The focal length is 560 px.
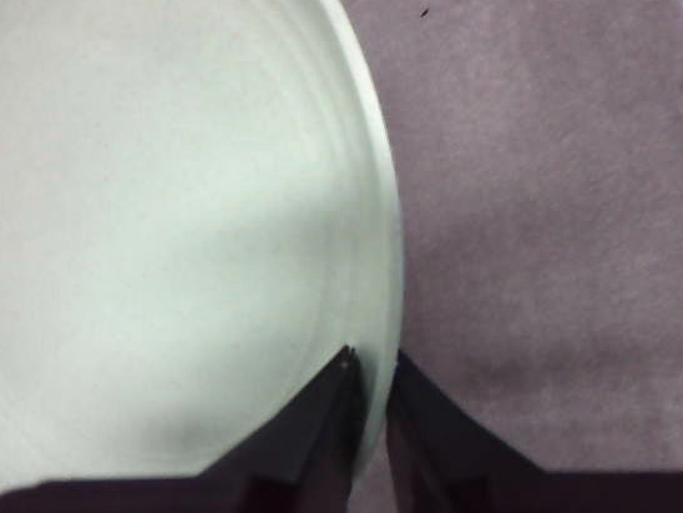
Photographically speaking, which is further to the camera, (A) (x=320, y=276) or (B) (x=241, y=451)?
(A) (x=320, y=276)

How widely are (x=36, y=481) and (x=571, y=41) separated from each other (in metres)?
0.302

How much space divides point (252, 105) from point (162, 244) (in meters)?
0.046

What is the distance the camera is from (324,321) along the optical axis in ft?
0.483

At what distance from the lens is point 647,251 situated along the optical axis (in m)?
0.267

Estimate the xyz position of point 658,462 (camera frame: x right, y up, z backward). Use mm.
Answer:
(150, -97, -262)

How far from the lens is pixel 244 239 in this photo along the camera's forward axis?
0.152 metres

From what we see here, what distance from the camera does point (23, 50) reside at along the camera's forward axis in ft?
0.514

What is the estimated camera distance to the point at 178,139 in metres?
0.152

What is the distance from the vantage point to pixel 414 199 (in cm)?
34.8

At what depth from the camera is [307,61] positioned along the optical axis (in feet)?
0.431

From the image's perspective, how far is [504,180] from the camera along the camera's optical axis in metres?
0.312

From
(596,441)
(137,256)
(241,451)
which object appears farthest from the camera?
(596,441)

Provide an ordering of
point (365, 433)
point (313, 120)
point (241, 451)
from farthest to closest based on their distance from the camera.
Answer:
point (313, 120) > point (365, 433) > point (241, 451)

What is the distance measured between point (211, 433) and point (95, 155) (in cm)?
8.5

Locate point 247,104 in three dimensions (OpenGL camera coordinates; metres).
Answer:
(-0.024, 0.039, -0.145)

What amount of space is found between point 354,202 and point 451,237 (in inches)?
8.27

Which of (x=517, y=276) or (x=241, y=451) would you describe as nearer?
(x=241, y=451)

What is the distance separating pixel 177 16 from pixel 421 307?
9.18 inches

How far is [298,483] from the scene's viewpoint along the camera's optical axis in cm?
7.9

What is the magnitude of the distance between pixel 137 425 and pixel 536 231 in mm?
218

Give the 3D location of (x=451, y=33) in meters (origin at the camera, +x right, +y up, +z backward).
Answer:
(0.066, 0.133, -0.334)

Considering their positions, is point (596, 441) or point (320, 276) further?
point (596, 441)
